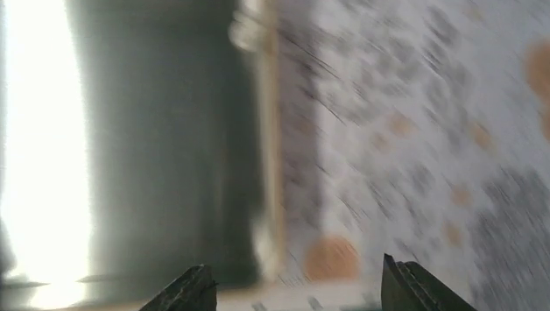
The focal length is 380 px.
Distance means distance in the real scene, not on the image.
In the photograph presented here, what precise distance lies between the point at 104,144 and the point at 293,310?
0.517 feet

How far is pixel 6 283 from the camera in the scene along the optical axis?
22.5 centimetres

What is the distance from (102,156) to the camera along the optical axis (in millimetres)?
230

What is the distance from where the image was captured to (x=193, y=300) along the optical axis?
3.15 inches

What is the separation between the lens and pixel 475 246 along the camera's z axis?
0.263 m

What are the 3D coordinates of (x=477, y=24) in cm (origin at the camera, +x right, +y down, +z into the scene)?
(14.7, -9.5, 26.1)

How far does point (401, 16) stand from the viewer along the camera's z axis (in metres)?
0.254

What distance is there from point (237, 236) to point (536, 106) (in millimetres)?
237

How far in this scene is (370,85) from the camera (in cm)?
25.2

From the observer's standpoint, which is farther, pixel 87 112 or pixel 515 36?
pixel 515 36

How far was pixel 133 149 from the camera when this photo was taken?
0.232 m

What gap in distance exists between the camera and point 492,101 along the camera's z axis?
263 millimetres

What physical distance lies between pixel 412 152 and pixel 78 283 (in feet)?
0.744

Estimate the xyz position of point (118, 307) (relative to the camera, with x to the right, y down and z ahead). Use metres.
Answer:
(-0.094, 0.092, 0.234)

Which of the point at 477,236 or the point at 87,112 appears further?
the point at 477,236

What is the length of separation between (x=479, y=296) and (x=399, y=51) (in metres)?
0.186

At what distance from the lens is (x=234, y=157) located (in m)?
0.239

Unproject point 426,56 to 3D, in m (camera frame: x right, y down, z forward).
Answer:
(0.106, -0.070, 0.256)

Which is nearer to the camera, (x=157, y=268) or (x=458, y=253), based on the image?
(x=157, y=268)

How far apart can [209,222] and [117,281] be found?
64mm

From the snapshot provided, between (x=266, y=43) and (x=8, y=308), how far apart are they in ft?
0.706
